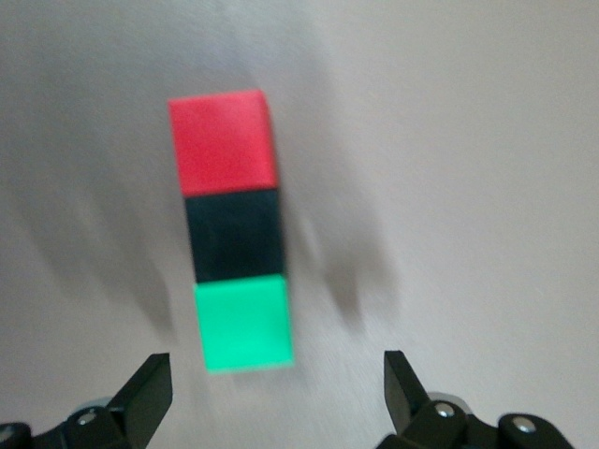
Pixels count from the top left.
How much is the width of the bright green cube near <241, 312>, in metres? Round it. Answer in a sentence. It's about 0.03 meters across.
What's the range from the camera to the bright green cube near <241, 312>, in metres? Round it. Tell me briefly. Roughly 0.13 meters from the viewpoint.
